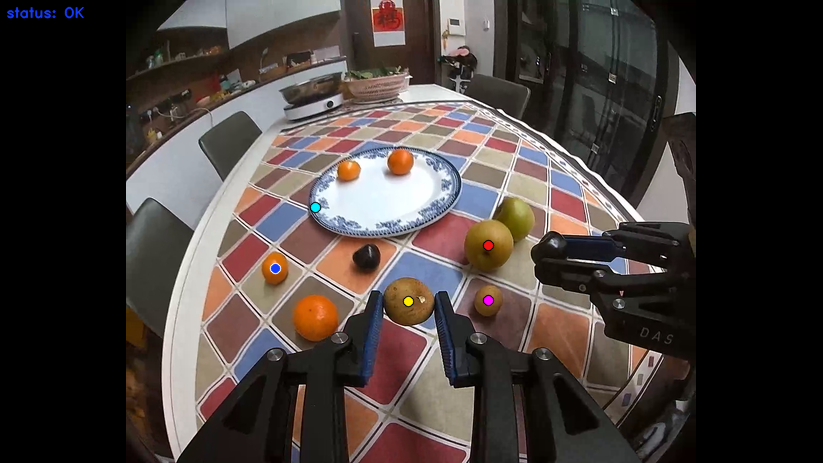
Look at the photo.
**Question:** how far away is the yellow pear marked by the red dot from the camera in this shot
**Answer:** Somewhere near 18.5 centimetres.

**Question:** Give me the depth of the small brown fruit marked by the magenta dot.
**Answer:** The camera is 17.0 centimetres from the small brown fruit marked by the magenta dot.

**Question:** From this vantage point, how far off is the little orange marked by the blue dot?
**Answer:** It's roughly 19.9 centimetres from the lens.

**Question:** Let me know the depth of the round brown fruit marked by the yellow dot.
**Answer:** The round brown fruit marked by the yellow dot sits about 10.8 centimetres away.

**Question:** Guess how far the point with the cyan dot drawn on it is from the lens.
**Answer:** 27.4 centimetres from the camera.

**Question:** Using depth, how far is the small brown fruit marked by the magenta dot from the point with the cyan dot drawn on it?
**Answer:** Just about 23.8 centimetres.

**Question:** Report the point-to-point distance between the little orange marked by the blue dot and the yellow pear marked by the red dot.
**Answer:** Best guess: 21.3 centimetres.

